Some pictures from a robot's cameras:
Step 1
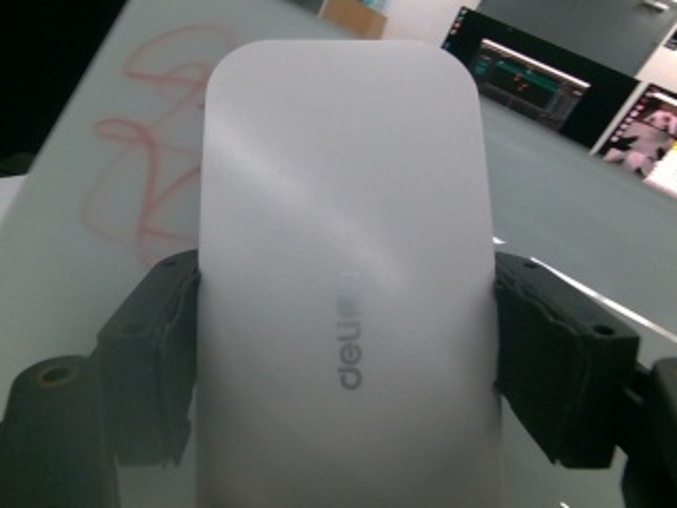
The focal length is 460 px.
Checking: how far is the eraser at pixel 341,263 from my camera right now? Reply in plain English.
Roughly 3.5 inches from the viewpoint.
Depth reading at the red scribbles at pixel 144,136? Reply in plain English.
Depth: 6.0 inches.
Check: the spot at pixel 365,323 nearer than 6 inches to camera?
yes
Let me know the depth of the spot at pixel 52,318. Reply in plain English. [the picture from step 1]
It's about 6.1 inches away.
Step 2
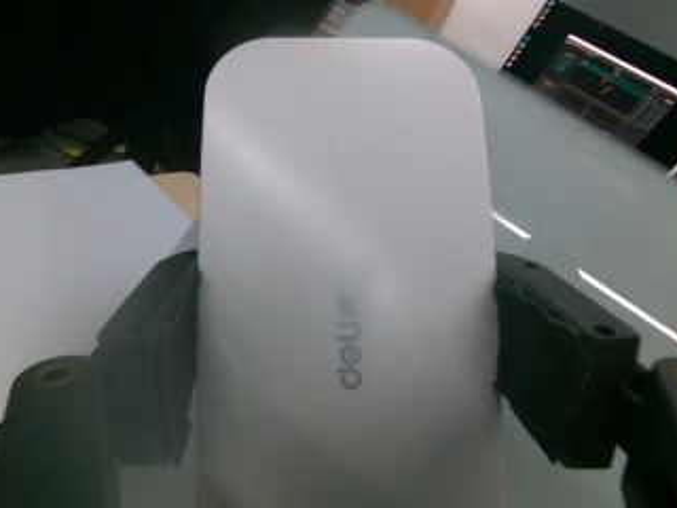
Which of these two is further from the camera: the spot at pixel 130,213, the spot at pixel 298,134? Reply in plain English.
The spot at pixel 130,213.
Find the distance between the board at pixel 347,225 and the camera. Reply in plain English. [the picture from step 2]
Looks like 3.6 inches.
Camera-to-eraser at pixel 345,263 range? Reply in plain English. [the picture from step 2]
Somewhere near 3.5 inches.
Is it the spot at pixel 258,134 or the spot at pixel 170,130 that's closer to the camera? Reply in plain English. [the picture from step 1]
The spot at pixel 258,134 sits closer.
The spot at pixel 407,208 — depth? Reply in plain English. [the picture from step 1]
It's 3.6 inches away.
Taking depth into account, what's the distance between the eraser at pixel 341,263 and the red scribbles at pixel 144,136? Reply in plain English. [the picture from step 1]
Approximately 4.0 inches.
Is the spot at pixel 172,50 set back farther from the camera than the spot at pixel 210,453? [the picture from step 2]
yes
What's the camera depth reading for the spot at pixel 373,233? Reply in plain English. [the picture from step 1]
The spot at pixel 373,233 sits about 3.6 inches away.
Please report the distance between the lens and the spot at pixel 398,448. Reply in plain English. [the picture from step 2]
That's 3.4 inches.
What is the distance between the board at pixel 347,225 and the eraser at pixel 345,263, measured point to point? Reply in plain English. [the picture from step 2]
Straight line: 0.3 inches.
